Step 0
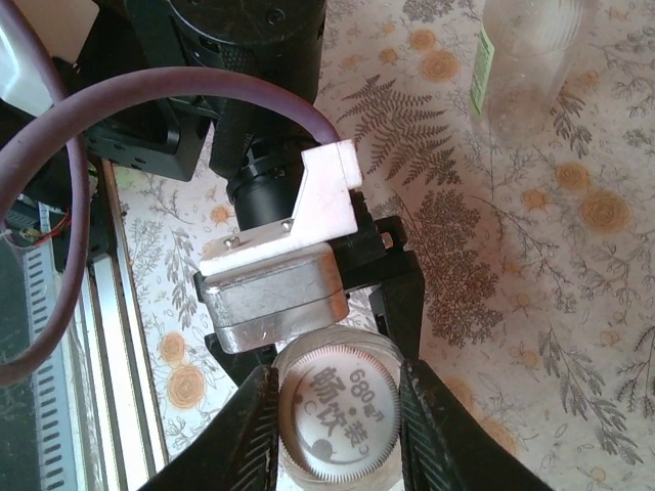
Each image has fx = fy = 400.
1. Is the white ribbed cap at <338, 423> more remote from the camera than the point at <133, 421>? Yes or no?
no
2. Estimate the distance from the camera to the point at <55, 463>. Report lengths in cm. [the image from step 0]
37.6 cm
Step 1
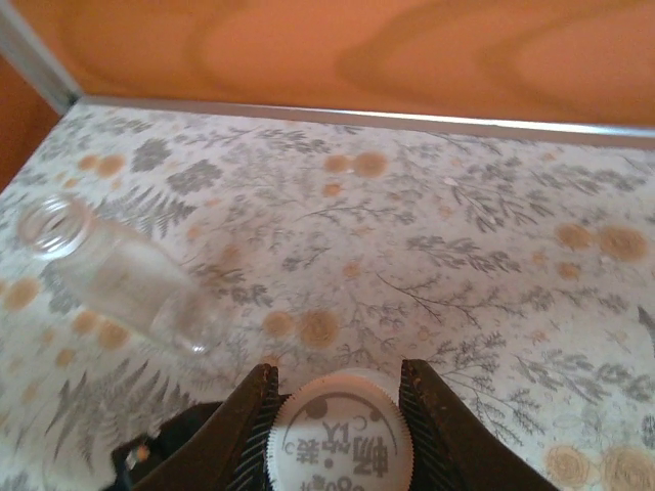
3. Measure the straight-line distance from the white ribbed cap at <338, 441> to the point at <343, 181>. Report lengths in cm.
40.5 cm
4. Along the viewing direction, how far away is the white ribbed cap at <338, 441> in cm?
6.9 cm
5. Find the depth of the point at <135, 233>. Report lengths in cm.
27.8 cm
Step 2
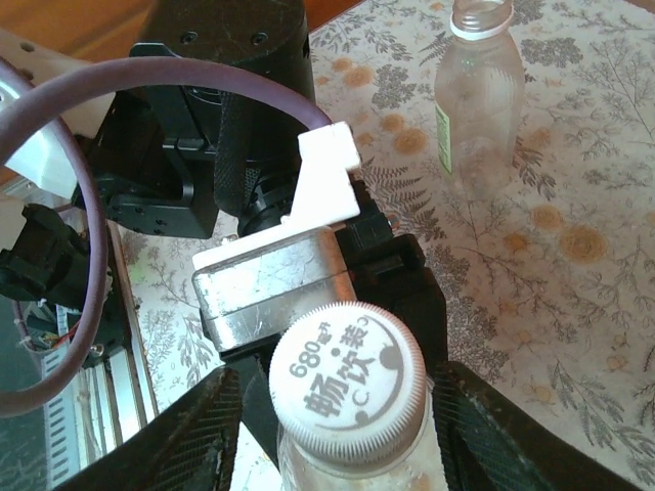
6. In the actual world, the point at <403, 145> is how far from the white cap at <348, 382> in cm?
43.9 cm
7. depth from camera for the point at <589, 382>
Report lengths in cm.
31.2 cm
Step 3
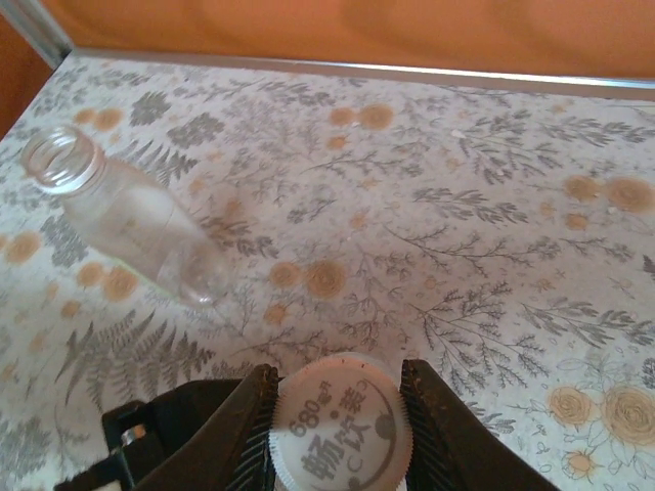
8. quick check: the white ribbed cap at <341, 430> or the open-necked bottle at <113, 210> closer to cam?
the white ribbed cap
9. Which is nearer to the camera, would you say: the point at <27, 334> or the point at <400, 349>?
the point at <400, 349>
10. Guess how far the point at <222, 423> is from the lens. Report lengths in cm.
7.1 cm
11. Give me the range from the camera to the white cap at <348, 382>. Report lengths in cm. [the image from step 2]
7.1 cm
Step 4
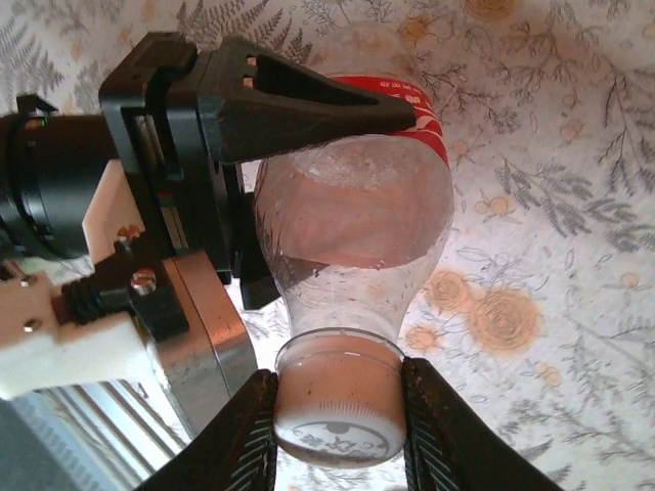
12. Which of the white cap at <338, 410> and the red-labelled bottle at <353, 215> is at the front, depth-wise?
the white cap
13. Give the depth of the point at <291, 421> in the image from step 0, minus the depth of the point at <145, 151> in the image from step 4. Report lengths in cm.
-3.3 cm
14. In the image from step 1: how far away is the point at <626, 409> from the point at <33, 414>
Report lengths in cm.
51.9 cm
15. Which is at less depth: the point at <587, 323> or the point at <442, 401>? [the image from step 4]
the point at <442, 401>
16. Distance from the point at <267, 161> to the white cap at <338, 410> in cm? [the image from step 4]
9.1 cm
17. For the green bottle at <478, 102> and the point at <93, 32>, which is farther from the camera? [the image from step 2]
the point at <93, 32>
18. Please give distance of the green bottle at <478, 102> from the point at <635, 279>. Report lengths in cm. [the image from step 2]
20.4 cm
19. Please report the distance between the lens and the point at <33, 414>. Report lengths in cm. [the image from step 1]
38.1 cm
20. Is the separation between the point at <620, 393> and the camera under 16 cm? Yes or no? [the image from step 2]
no
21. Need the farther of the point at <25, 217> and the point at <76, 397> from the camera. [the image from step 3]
the point at <25, 217>
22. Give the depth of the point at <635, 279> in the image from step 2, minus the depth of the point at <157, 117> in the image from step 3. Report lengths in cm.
-17.8 cm
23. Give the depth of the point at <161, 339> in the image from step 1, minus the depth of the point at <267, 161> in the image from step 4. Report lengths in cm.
19.2 cm
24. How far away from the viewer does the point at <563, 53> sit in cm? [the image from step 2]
47.1 cm
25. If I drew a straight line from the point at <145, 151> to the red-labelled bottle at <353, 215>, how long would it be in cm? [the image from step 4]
6.7 cm
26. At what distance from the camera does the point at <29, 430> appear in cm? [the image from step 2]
43.4 cm
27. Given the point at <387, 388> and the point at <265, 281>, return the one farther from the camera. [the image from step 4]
the point at <265, 281>
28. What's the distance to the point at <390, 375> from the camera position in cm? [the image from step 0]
9.3 cm
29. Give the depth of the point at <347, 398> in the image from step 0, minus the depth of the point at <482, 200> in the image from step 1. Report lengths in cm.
-32.3 cm
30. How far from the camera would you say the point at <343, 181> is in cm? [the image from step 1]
45.8 cm
